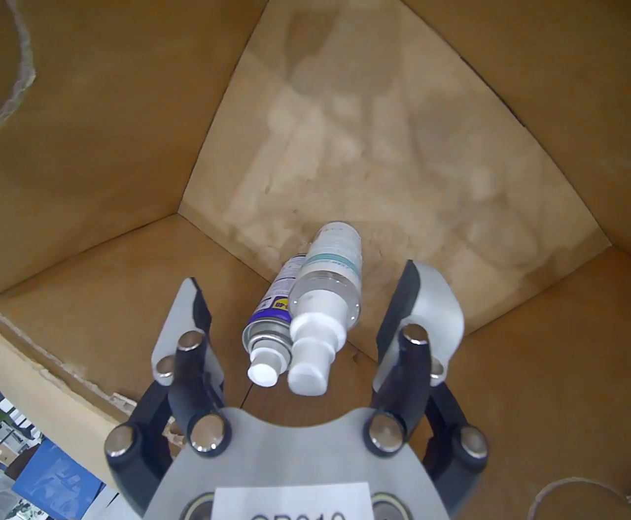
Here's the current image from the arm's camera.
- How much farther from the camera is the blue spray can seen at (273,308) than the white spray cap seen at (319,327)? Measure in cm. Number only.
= 5.0
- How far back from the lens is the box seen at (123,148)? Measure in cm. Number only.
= 12.7
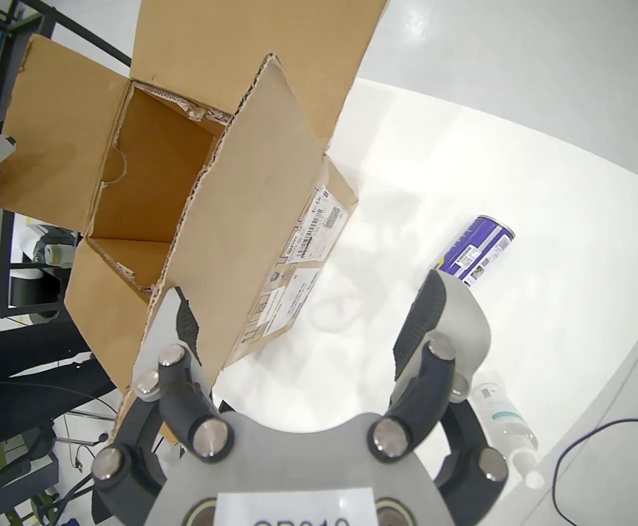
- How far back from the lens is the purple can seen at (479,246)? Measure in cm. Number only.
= 26.0
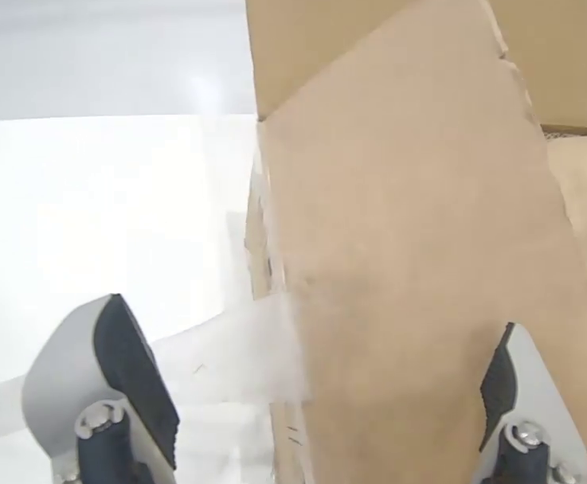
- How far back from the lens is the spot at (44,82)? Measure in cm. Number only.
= 112.5
